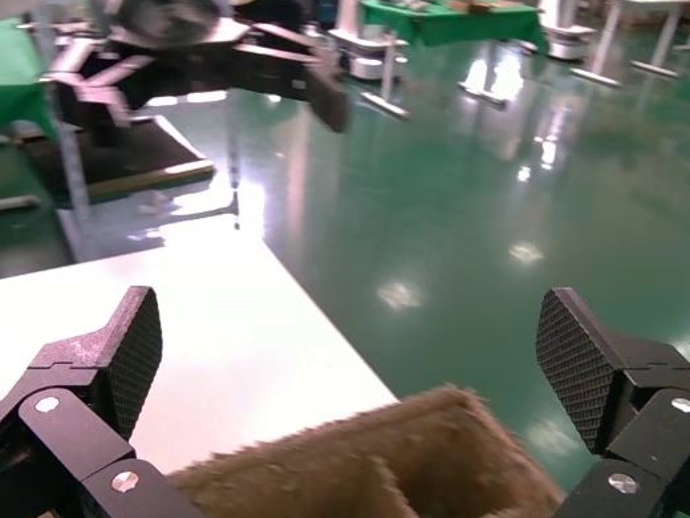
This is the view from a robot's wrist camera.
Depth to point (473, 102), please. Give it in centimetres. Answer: 424.9
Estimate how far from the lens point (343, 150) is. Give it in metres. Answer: 3.387
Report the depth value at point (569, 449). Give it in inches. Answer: 64.8
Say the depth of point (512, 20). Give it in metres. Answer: 3.913
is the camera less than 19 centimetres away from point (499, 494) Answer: No.
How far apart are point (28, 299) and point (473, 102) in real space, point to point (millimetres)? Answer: 3793
